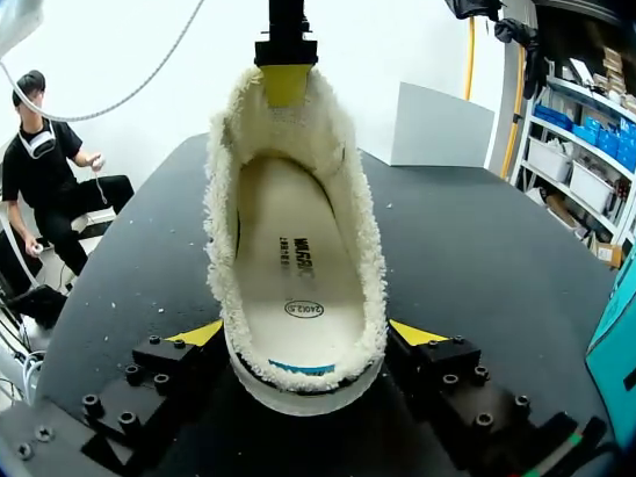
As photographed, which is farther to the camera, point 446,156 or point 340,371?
point 446,156

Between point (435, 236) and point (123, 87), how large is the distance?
1.85 meters

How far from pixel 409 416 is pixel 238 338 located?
0.284ft

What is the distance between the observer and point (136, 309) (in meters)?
0.12

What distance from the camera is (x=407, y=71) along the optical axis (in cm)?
130.1

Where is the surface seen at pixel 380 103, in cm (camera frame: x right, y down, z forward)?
(10.1, -21.6, 34.4)

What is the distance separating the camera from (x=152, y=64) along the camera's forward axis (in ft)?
3.18

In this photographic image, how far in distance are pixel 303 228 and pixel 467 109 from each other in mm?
441

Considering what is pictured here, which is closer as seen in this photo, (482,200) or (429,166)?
(482,200)

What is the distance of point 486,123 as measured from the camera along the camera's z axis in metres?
0.39

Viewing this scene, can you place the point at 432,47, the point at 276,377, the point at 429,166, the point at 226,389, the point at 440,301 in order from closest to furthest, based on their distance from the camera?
the point at 276,377 → the point at 226,389 → the point at 440,301 → the point at 429,166 → the point at 432,47

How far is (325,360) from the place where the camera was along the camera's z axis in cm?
8.3

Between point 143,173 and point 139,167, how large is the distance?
0.05 metres

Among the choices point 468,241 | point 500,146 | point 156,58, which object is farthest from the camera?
point 500,146

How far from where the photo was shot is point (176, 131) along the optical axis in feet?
4.22

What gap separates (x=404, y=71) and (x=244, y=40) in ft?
3.44

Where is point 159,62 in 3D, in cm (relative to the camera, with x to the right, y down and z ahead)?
(-96.5, -110.0, 97.7)

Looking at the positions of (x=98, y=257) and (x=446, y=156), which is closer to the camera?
(x=98, y=257)

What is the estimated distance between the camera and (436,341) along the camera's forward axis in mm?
79

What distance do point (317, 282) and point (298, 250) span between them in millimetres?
22

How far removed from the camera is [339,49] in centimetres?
119.0

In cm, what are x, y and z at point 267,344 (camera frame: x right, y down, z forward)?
(-1.9, 4.1, 8.8)

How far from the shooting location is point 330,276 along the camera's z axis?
4.61 inches
